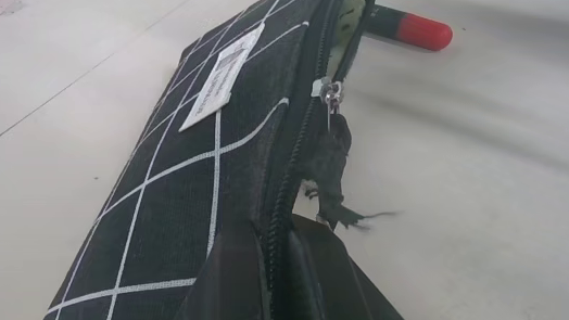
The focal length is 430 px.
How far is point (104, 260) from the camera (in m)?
0.155
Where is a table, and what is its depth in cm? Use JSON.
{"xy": [14, 166], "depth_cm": 23.9}
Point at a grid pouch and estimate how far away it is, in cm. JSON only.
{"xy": [199, 200], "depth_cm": 12.9}
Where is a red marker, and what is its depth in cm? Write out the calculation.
Position in the image: (409, 28)
Endpoints: (406, 43), (414, 14)
Span in the image = sqrt((414 - 406)^2 + (43 - 14)^2) = 30 px
Actual span ≈ 1.9 cm
Distance = focal length * actual span / span in the image = 430 * 1.9 / 30 = 27.2 cm
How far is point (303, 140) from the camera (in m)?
0.103
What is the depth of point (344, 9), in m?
0.143
